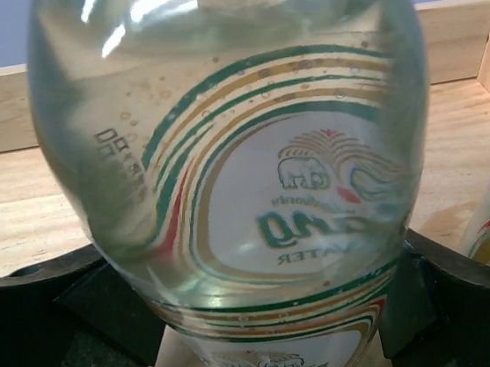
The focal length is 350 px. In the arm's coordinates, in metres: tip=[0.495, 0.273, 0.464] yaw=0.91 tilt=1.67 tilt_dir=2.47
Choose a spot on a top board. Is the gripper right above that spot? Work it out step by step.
Top board: pixel (32, 214)
Where the gripper would land: (280, 240)
Gap right in the image ≈ -0.140 m
Gap up in the image ≈ 0.023 m
Image right, in the arm's axes = (cos(yaw), sin(yaw)) = (cos(0.91), sin(0.91)) = (0.614, 0.790)
Image up, in the arm's axes = (-sin(yaw), cos(yaw)) = (-0.790, 0.614)
Move = gap right × image right + gap up × image up = -0.140 × (0.614, 0.790) + 0.023 × (-0.790, 0.614) = (-0.104, -0.096) m
Goal = tip + move = (0.495, 0.273) + (-0.104, -0.096) = (0.391, 0.177) m
Length of the move = √((-0.104)² + (-0.096)²) = 0.142 m
Lined up (within 0.02 m)? 0.142 ≥ 0.02, so no
